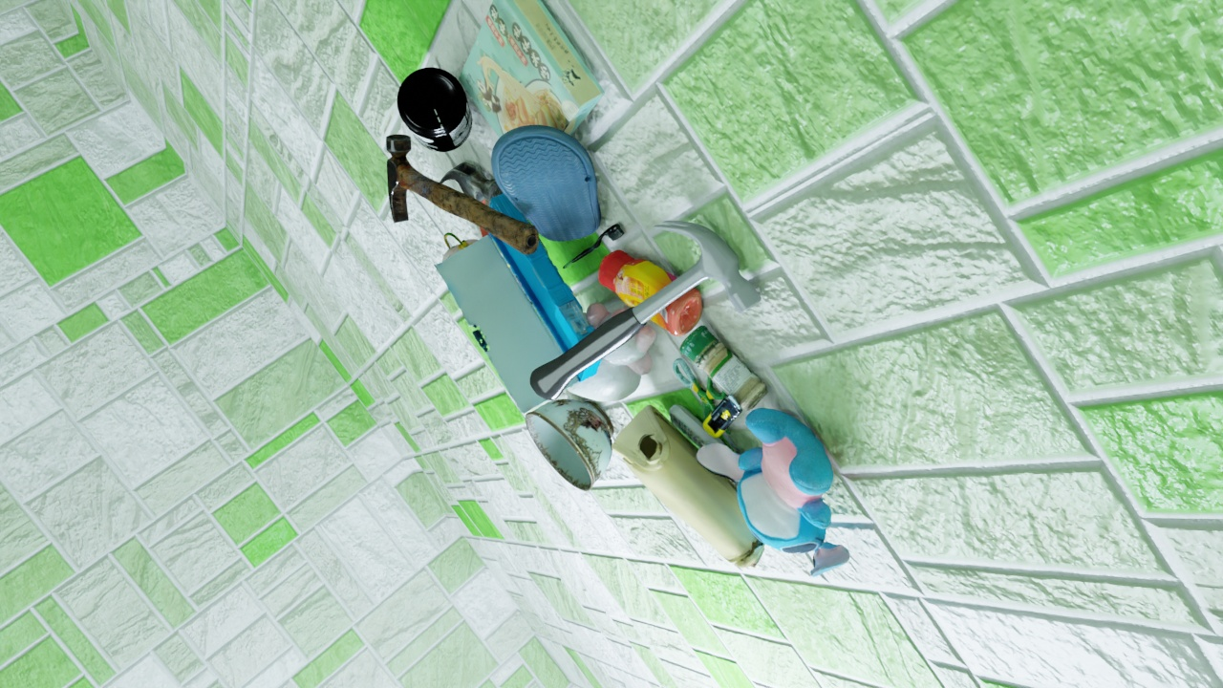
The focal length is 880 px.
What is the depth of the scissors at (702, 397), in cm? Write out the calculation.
Edges: (680, 357), (721, 437)
Physical span parallel to the image plane: about 11.4 cm
Apparent span = sqrt((721 - 680)^2 + (437 - 357)^2) = 90 px
Distance from the camera = focal length * physical span / apparent span = 880 * 11.4 / 90 = 111.5 cm
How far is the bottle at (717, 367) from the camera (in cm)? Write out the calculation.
Edges: (687, 334), (758, 403)
Physical span parallel to the image plane: about 11.4 cm
Apparent span = sqrt((758 - 687)^2 + (403 - 334)^2) = 99 px
Distance from the camera = focal length * physical span / apparent span = 880 * 11.4 / 99 = 101.3 cm
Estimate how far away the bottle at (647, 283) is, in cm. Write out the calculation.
Edges: (601, 261), (699, 321)
Physical span parallel to the image plane: about 13.4 cm
Apparent span = sqrt((699 - 601)^2 + (321 - 261)^2) = 115 px
Distance from the camera = focal length * physical span / apparent span = 880 * 13.4 / 115 = 102.5 cm
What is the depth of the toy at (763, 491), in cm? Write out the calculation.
Edges: (745, 417), (849, 557)
Physical span parallel to the image plane: about 20.3 cm
Apparent span = sqrt((849 - 745)^2 + (557 - 417)^2) = 174 px
Distance from the camera = focal length * physical span / apparent span = 880 * 20.3 / 174 = 102.7 cm
